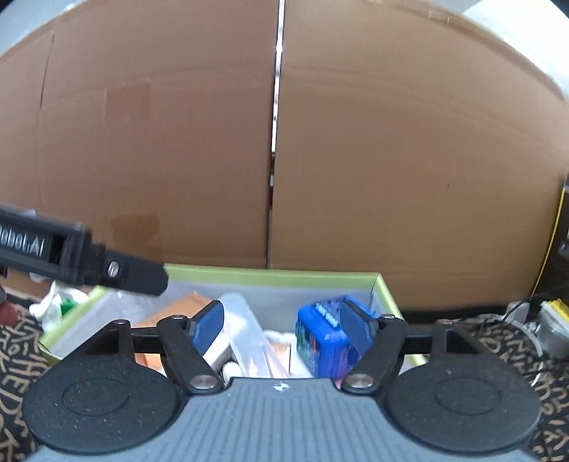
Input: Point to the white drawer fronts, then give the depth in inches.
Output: not in view
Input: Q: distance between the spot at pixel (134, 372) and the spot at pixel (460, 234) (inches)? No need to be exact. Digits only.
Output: 14
